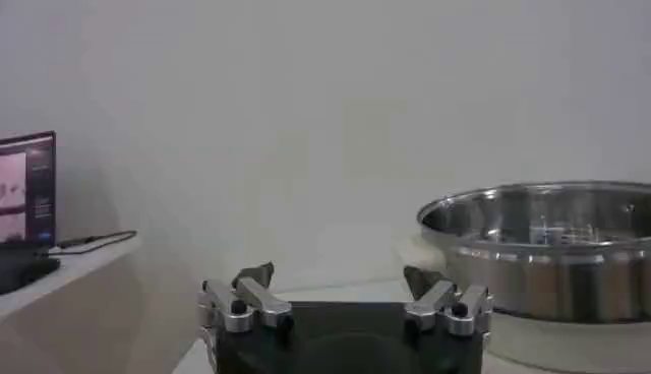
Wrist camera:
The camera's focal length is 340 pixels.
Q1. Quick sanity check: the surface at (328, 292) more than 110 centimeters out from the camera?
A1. no

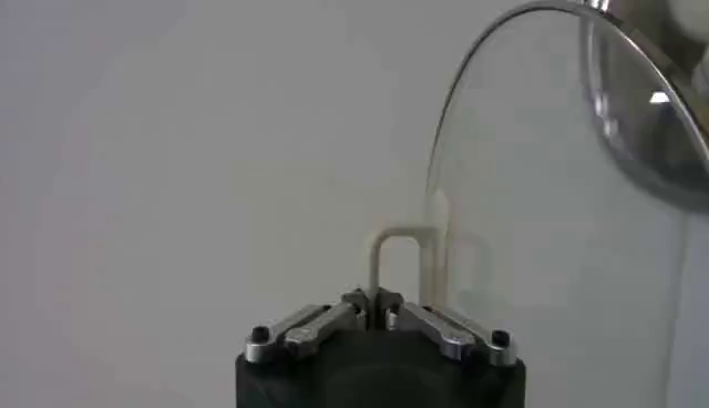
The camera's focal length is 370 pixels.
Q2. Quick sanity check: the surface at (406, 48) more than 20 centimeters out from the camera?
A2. yes

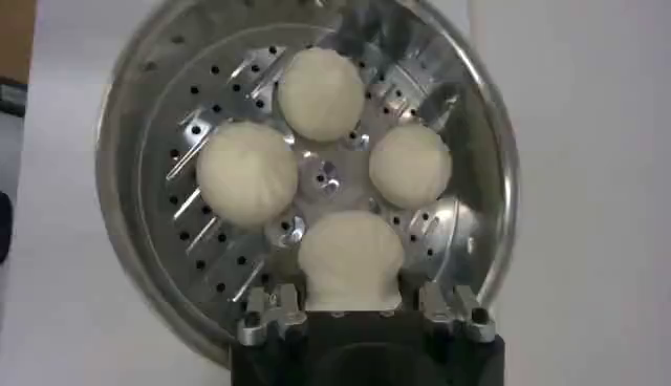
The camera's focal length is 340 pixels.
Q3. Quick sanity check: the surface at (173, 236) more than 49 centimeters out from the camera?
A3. no

